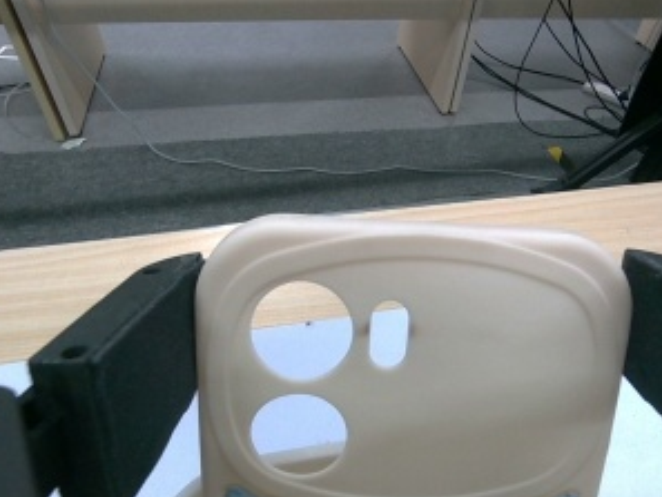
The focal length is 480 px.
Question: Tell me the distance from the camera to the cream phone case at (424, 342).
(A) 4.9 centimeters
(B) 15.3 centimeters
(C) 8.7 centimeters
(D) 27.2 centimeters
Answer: (C)

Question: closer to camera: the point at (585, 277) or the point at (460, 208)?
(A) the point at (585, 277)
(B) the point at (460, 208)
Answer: (A)

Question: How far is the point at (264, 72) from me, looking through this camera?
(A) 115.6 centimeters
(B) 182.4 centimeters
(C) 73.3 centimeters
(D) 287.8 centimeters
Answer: (B)

